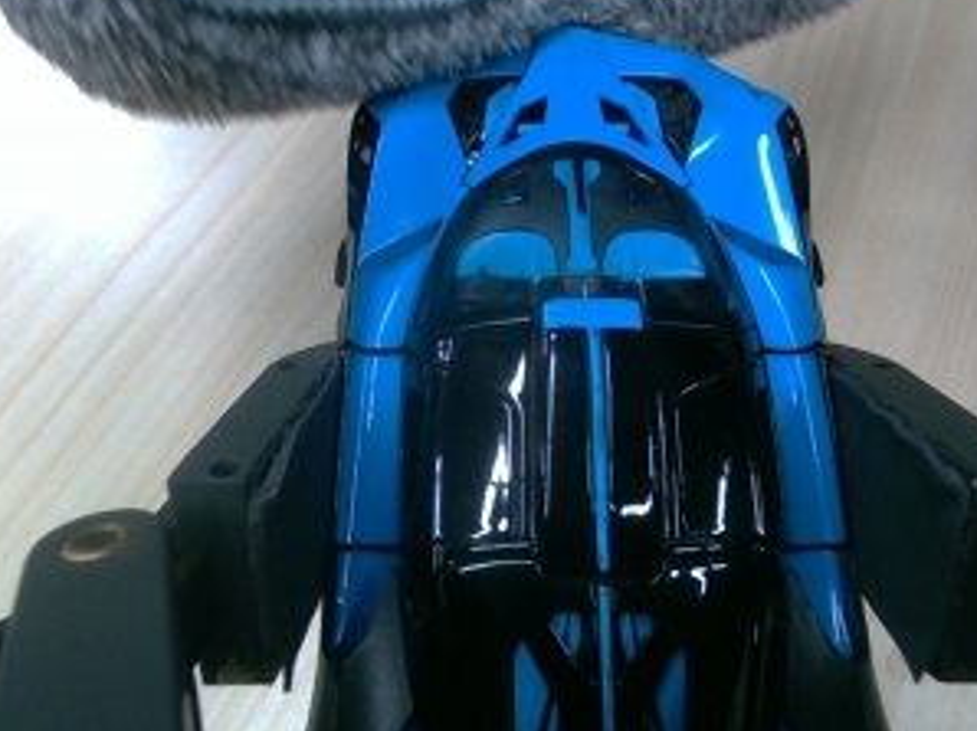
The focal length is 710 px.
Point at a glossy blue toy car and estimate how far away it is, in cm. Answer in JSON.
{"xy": [591, 516], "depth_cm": 6.9}
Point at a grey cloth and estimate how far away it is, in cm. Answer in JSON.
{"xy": [191, 34], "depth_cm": 8.9}
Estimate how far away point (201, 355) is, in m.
0.189
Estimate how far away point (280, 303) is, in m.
0.194
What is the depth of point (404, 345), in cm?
8.3
